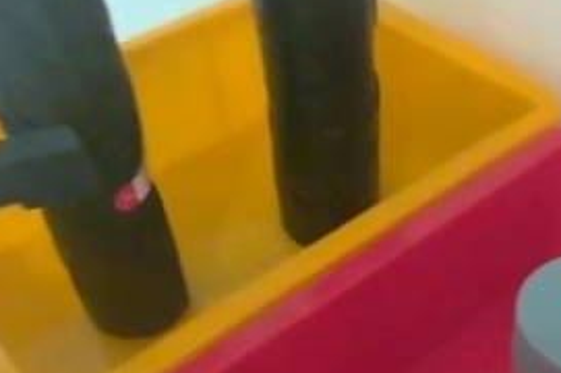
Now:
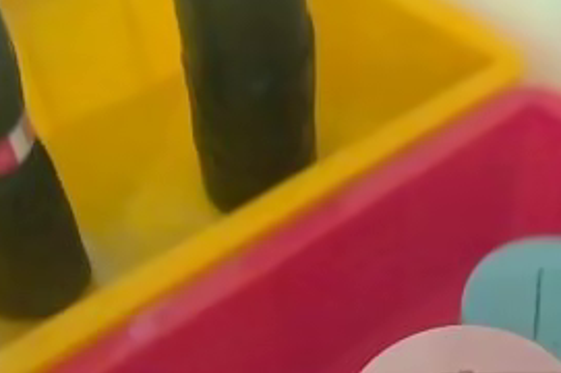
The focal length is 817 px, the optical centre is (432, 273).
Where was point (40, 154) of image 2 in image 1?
[154, 195]
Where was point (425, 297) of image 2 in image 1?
[479, 312]
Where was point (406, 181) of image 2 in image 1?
[464, 210]
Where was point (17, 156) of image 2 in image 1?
[138, 198]
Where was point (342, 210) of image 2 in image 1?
[411, 236]
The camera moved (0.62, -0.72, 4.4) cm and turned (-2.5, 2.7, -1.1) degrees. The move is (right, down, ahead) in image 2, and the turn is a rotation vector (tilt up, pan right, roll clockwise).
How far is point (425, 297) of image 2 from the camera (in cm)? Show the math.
Match in image 1: (479, 312)
Lens distortion: small
With the camera's turn undone = (479, 312) rotated by (2.5, -2.7, 1.1) degrees = (440, 277)
Shift in y = 277 - 297 = -20 px
Pixels from centre = 277 - 273 = 4 px
Depth = (focal length × move down - pixels from centre × move ahead) / shift = (817 × (-0.72) - 4 × 4.4) / (-20) = (-588.24 - 17.6) / (-20) = -605.84 / (-20) = 30.3 cm
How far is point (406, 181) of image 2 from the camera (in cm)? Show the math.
Match in image 1: (464, 210)
Lens distortion: small
With the camera's turn undone = (464, 210) rotated by (2.5, -2.7, 1.1) degrees = (427, 174)
Shift in x = 427 - 406 = 21 px
Pixels from centre = 427 - 432 = -5 px
Depth = (focal length × move right - pixels from centre × move ahead) / shift = (817 × 0.62 - (-5) × 4.4) / 21 = (506.54 - (-22)) / 21 = 528.54 / 21 = 25.2 cm
